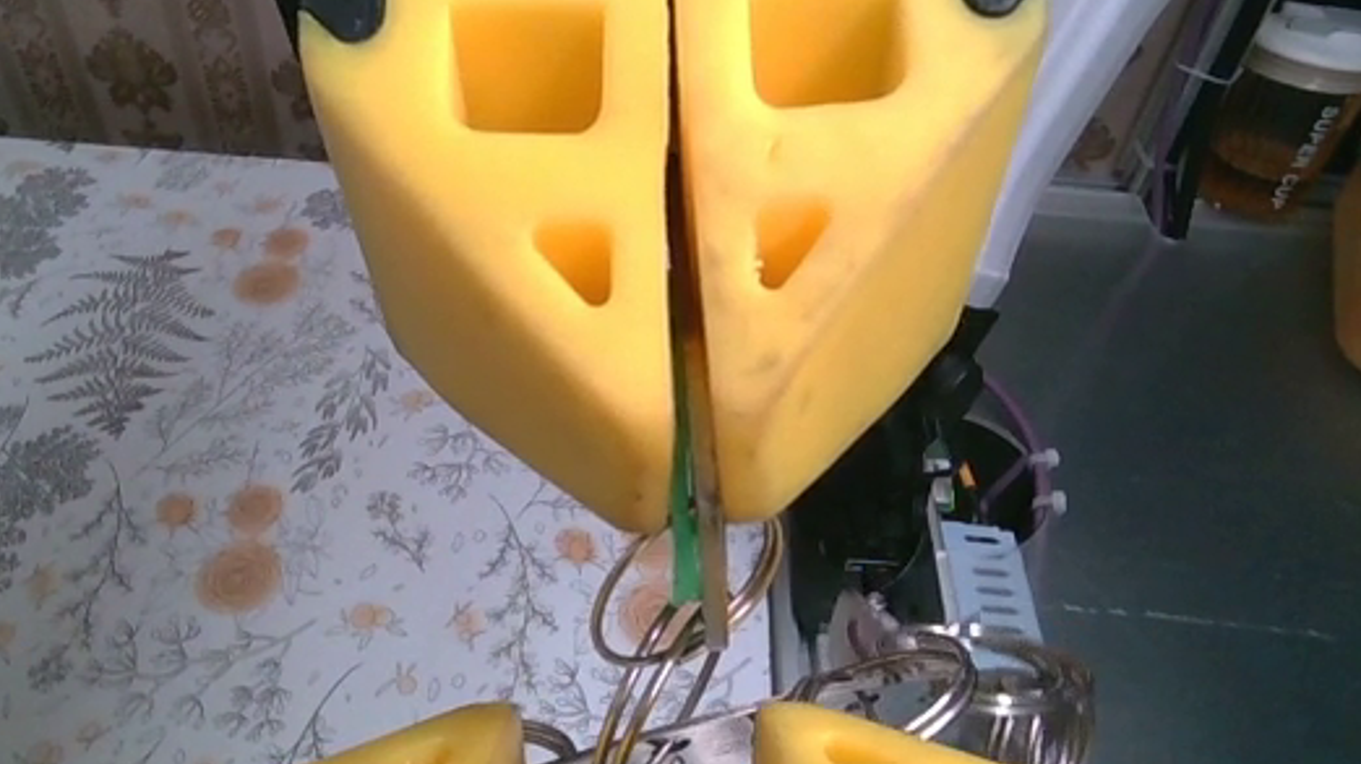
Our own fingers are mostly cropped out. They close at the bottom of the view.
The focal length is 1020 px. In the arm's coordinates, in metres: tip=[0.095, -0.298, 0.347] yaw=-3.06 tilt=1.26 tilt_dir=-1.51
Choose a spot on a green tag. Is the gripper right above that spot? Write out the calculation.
Green tag: pixel (687, 512)
Where the gripper would land: (643, 748)
Offset right in the image ≈ 0.001 m
Offset up in the image ≈ 0.002 m
Image right, in the arm's axes = (cos(yaw), sin(yaw)) = (cos(-3.06), sin(-3.06)) = (-0.997, -0.082)
Image up, in the arm's axes = (-sin(yaw), cos(yaw)) = (0.082, -0.997)
Move = offset right · image right + offset up · image up = 0.001 · (-0.997, -0.082) + 0.002 · (0.082, -0.997) = (-0.001, -0.002) m
Goal = tip + move = (0.095, -0.298) + (-0.001, -0.002) = (0.094, -0.300) m
Distance to move = √((-0.001)² + (-0.002)²) = 0.002 m
Lined up (within 0.02 m)? 0.002 < 0.02, so yes
